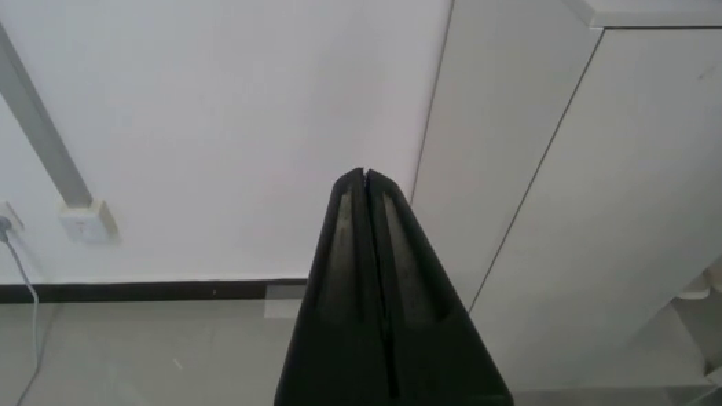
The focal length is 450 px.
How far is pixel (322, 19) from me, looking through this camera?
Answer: 0.505 m
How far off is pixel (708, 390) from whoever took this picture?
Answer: 0.728 m
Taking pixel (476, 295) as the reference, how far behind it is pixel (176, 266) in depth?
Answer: 0.332 m
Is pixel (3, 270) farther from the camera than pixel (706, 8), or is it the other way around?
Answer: pixel (3, 270)
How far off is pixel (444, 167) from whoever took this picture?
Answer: 0.543 m
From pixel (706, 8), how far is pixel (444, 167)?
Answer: 0.306 m
